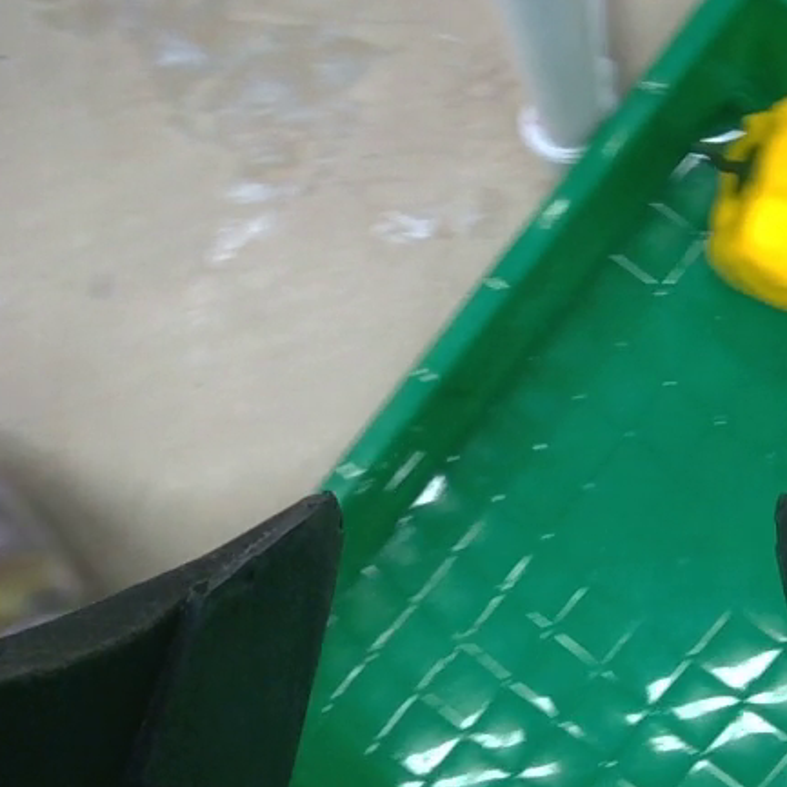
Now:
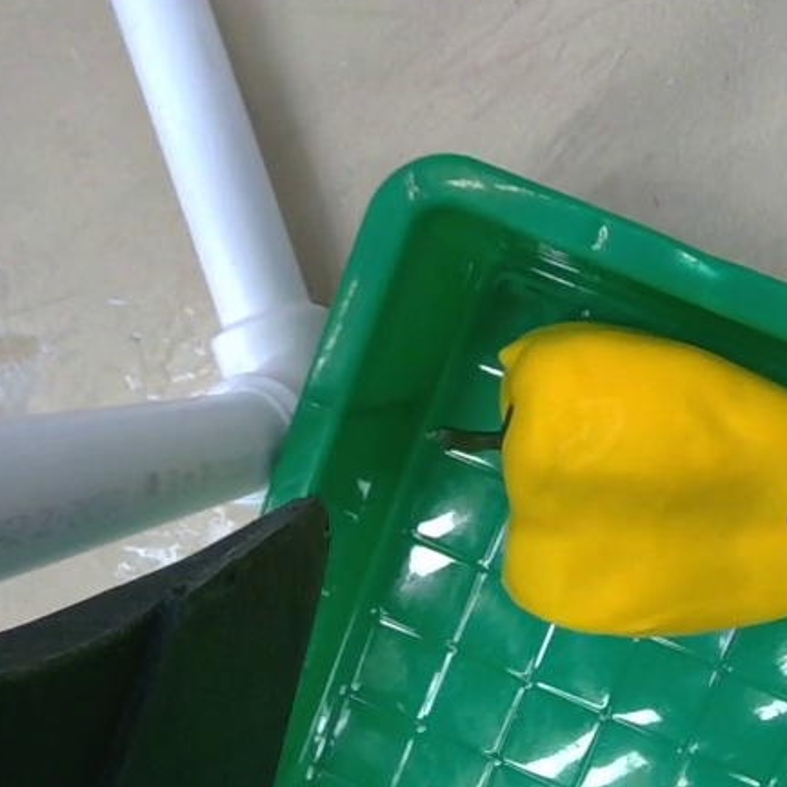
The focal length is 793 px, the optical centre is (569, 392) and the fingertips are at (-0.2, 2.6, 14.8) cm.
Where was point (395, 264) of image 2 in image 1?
[723, 26]
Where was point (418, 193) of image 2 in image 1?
out of view
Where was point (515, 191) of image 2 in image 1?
out of view
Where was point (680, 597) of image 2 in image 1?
out of view
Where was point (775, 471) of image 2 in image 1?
out of view
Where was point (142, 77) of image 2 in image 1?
out of view
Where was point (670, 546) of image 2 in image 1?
out of view
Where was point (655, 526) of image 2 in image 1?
out of view
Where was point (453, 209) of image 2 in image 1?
out of view
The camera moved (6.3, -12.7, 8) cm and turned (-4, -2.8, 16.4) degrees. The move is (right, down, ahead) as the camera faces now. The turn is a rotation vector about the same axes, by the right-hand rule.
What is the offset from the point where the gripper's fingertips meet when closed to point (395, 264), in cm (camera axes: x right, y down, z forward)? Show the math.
In image 1: (723, 26)
Lens distortion: small
Corrected for the turn = (723, 26) rotated by (4, 2.8, -16.4) degrees = (646, -82)
Parallax in y = -82 - 264 = -346 px
Pixels from centre = -82 - 392 = -474 px
Depth = (focal length * move down - pixels from centre * move ahead) / parallax = (793 * (-12.7) - (-474) * 8) / (-346) = (-10071.1 - (-3792)) / (-346) = -6279.1 / (-346) = 18.1 cm
Right of the camera = (x - centre x) * depth / focal length = (395 - 569) * 18.1 / 793 = -4.0 cm
Down from the camera = (y - centre y) * depth / focal length = (264 - 392) * 18.1 / 793 = -2.9 cm
Offset = (right, down, depth) - fingertips = (-4.0, -2.9, 18.1) - (-0.2, 2.6, 14.8) = (-3.8, -5.5, 3.3) cm
Would closing now pinch that exact spot? no
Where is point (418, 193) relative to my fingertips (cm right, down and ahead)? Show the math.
In image 1: out of view, so can't triangulate
Depth ~ 17.0 cm
Right of the camera = (x - centre x) * depth / focal length = (418 - 569) * 17.0 / 793 = -3.2 cm
Down from the camera = (y - centre y) * depth / focal length = (193 - 392) * 17.0 / 793 = -4.3 cm
Offset = (right, down, depth) - fingertips = (-3.2, -4.3, 17.0) - (-0.2, 2.6, 14.8) = (-3.0, -6.9, 2.2) cm
Would closing now pinch that exact spot? no
